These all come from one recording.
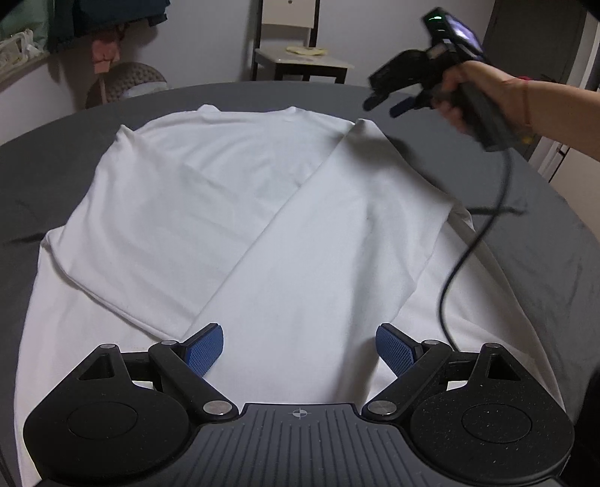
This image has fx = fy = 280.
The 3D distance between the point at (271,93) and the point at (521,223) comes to 0.506 m.
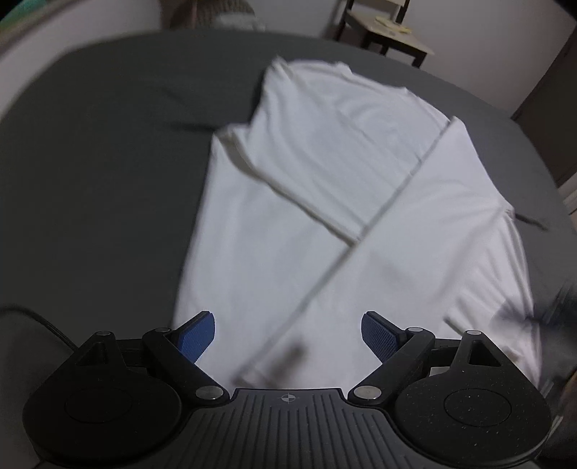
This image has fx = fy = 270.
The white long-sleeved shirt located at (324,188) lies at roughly 0.276 m from the camera.
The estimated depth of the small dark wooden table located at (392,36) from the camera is 0.958 m.
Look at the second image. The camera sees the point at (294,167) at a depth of 0.277 m.
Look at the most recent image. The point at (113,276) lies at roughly 0.190 m from the camera.
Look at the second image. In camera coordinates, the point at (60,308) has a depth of 0.164 m.
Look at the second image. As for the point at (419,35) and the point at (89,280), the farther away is the point at (419,35).
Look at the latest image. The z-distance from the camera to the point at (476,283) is 0.275 m.
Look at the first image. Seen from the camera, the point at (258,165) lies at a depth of 0.304 m.
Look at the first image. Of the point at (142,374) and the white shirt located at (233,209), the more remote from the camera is the white shirt located at (233,209).
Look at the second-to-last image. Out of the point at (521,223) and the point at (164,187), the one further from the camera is the point at (521,223).
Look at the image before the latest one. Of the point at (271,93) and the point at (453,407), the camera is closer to the point at (453,407).
